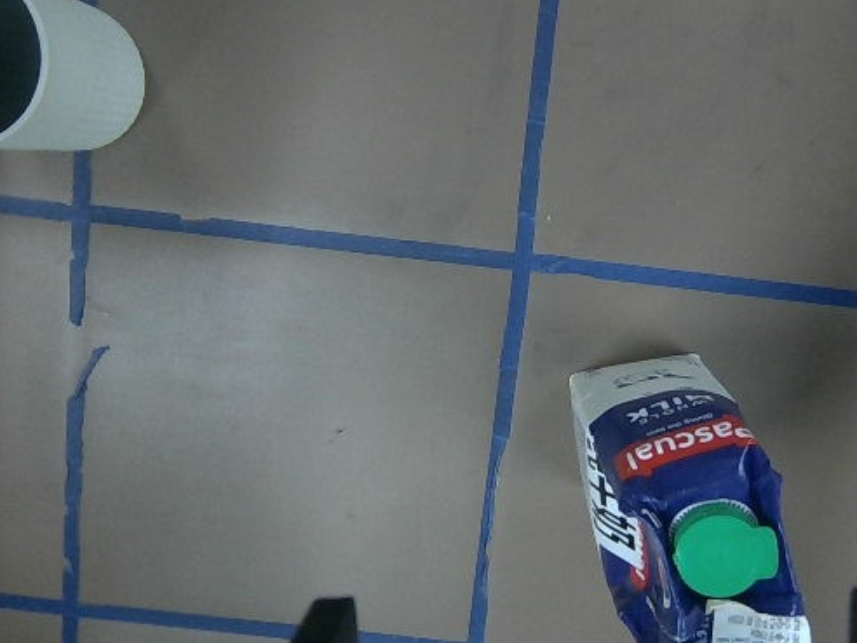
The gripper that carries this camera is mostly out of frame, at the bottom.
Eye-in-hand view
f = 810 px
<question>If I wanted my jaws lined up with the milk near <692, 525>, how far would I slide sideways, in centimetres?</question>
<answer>right by 4 centimetres</answer>
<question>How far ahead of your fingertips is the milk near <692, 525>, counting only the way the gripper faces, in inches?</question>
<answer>5 inches</answer>
